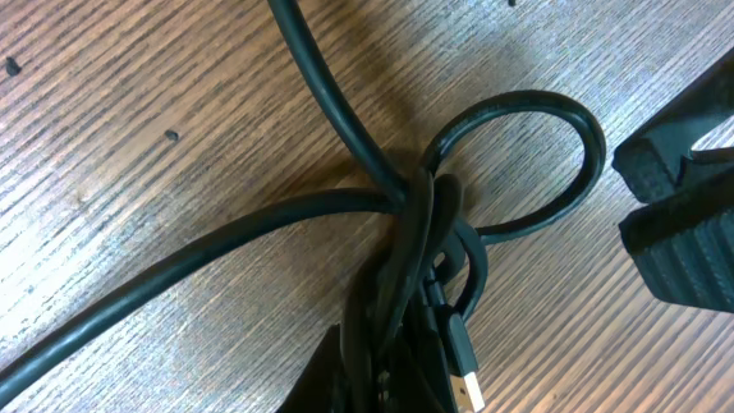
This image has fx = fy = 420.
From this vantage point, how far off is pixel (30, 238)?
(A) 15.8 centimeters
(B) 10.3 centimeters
(B)

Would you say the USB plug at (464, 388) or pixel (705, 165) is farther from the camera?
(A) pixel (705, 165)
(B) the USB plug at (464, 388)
(B)

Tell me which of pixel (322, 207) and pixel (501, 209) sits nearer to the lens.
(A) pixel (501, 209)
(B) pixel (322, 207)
(B)

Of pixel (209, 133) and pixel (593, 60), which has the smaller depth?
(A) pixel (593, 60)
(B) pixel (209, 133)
(B)

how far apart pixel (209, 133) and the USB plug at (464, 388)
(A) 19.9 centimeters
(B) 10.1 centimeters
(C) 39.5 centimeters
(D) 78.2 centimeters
(B)

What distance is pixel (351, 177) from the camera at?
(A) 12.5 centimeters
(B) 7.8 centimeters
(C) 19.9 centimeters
(A)

